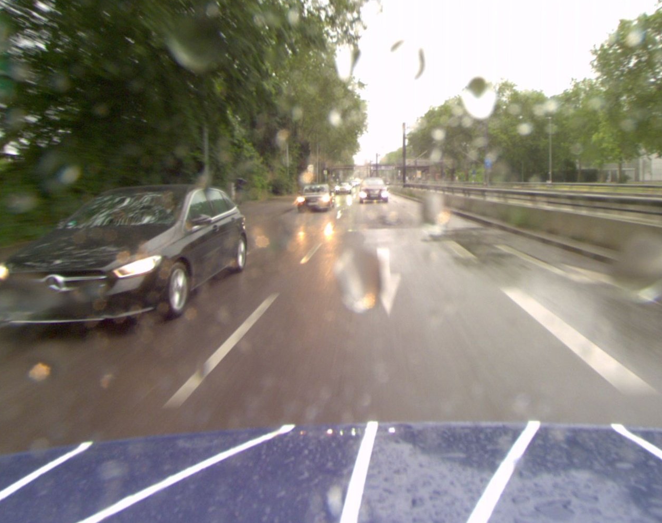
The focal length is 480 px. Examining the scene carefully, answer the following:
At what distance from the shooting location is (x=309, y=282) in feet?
26.5

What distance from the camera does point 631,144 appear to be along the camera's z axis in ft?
232

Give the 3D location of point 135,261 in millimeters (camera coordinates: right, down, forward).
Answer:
(-2040, -36, 5340)

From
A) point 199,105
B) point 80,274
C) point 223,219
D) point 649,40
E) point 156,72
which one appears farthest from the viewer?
point 649,40

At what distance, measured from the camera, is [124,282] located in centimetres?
534

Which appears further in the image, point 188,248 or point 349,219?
point 349,219

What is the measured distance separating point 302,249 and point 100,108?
9.17 m

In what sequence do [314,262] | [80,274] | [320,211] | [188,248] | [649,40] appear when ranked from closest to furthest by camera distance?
[80,274] → [188,248] → [314,262] → [320,211] → [649,40]

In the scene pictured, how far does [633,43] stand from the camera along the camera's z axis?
42.8 m

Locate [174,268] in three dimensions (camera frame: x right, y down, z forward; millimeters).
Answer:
(-1789, 35, 5835)

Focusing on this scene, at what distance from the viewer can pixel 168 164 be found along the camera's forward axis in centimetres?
2202

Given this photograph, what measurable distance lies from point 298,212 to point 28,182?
12.4 metres

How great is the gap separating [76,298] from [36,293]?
1.13 ft

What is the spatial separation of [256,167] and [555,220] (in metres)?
25.8

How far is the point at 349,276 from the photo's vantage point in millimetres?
8292

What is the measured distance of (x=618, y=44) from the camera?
42.6 m

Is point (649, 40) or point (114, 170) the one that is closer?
point (114, 170)

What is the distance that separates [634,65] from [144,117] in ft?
150

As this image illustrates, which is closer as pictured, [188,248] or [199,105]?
[188,248]

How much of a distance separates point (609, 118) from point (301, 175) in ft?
144

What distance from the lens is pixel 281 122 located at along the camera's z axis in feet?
134

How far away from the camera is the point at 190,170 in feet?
77.5

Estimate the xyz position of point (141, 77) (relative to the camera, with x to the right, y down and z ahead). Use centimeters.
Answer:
(-585, -577, 1472)
